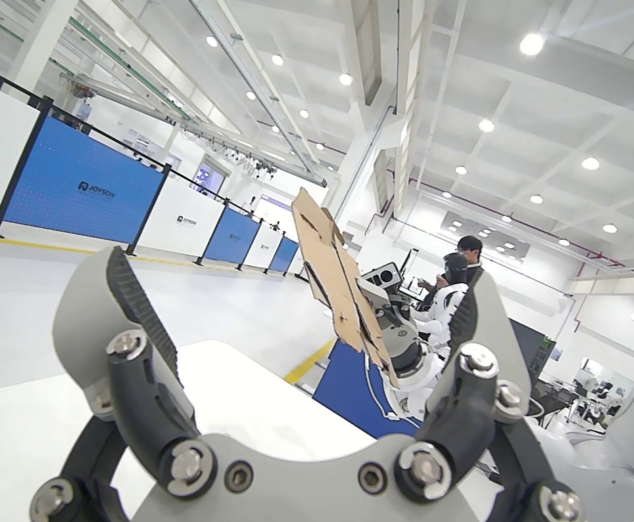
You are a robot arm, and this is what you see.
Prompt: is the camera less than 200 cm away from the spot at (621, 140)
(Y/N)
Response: N

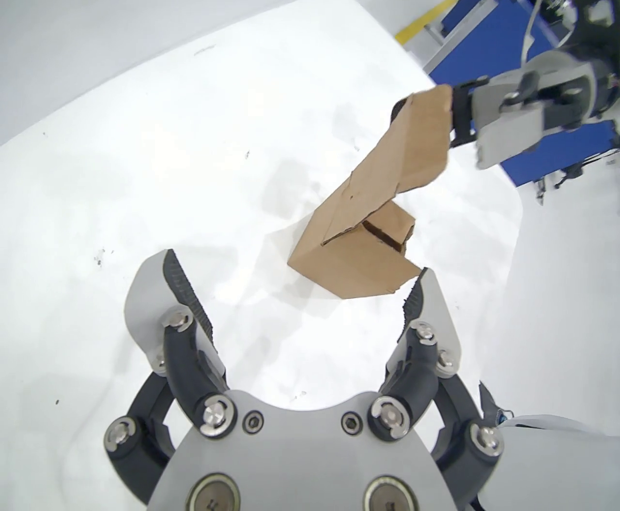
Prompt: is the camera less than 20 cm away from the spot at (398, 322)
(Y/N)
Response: N

